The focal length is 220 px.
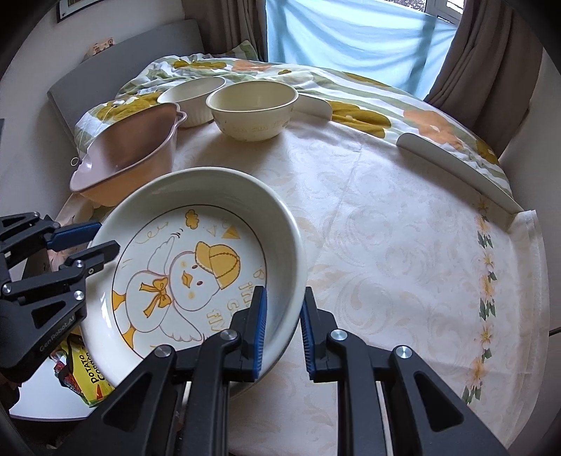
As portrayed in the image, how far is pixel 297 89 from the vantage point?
0.717 metres

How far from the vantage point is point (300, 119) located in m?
0.270

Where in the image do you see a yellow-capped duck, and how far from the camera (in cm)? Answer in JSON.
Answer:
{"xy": [182, 276], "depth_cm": 14.5}

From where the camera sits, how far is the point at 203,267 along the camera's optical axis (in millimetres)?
149

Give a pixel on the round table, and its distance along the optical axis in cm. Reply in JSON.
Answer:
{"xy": [403, 245], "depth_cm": 18.2}

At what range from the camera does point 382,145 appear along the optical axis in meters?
0.250

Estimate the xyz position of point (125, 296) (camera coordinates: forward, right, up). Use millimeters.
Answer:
(132, -122, -44)

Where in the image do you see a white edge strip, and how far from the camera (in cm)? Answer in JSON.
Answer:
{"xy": [457, 168], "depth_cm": 21.5}

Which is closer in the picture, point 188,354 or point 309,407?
point 188,354

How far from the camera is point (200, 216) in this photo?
0.552ft

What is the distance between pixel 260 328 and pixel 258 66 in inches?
48.85

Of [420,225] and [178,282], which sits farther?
[420,225]

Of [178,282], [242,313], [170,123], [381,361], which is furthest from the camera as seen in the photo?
[170,123]

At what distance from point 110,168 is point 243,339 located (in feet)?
1.001

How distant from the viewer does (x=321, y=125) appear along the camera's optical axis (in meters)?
0.265

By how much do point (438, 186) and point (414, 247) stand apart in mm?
117

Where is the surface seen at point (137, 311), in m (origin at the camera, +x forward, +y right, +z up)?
(0.128, -0.107, -0.053)

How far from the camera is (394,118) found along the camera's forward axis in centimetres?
62.6

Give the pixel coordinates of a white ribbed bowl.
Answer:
(191, 96)

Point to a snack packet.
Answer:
(87, 371)

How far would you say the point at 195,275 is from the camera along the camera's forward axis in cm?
14.6

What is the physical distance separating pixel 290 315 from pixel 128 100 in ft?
3.205

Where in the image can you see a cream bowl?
(252,108)
